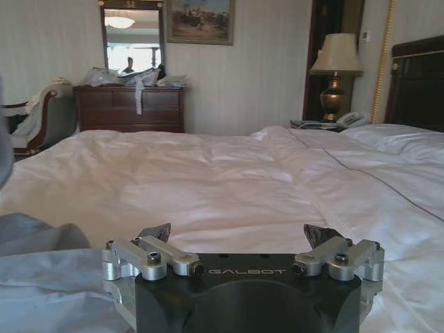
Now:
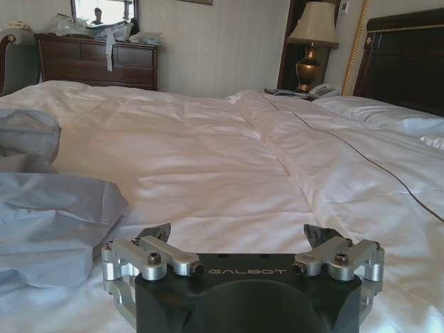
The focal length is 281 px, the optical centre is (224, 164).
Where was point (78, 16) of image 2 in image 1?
[110, 67]
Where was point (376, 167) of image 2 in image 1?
[425, 213]
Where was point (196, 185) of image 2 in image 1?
[228, 242]
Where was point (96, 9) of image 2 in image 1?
[129, 58]
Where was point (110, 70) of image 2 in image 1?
[140, 113]
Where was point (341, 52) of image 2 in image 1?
[367, 79]
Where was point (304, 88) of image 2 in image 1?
[331, 117]
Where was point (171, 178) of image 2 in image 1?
[201, 234]
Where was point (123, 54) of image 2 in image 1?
[151, 98]
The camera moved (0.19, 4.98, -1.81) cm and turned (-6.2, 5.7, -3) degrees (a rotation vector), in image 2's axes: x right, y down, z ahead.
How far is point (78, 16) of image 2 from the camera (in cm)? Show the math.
In image 1: (110, 67)
Lens distortion: small
With the camera's turn undone = (110, 67) rotated by (6.2, -5.7, 3) degrees = (76, 18)
Shift in x = 76 − 78 = -2 px, too small to triangulate
Depth by eye ≈ 309.5 cm
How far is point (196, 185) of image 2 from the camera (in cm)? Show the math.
In image 1: (228, 242)
Lens distortion: small
With the camera's turn undone = (228, 242) rotated by (6.2, -5.7, 3) degrees = (197, 210)
Shift in y = 210 − 185 = 25 px
Pixels from centre = 210 − 164 = 46 px
Depth = (focal length × move down − pixels from centre × move ahead) ÷ shift = (281 × 4.98 − 46 × (-1.81)) ÷ 25 = (1399.38 − (-83.26)) ÷ 25 = 1482.64 ÷ 25 = 59.3 cm
